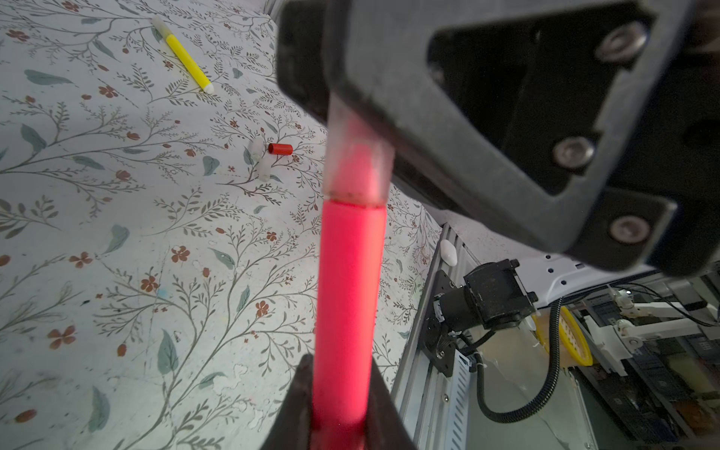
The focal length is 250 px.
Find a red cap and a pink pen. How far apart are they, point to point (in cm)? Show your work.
Red cap: at (278, 149), depth ~ 40.2 cm
Pink pen: at (358, 155), depth ~ 5.1 cm
Gap across the image ~ 13.9 cm
Depth gap = 40.2 - 5.1 = 35.1 cm
Distance = sqrt(gap across the image**2 + depth gap**2) = sqrt(13.9**2 + 35.1**2) = 37.8 cm
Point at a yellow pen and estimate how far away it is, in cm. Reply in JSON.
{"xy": [158, 24], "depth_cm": 38.3}
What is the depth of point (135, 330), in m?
0.202
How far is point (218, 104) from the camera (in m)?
0.387
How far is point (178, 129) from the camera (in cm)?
31.9
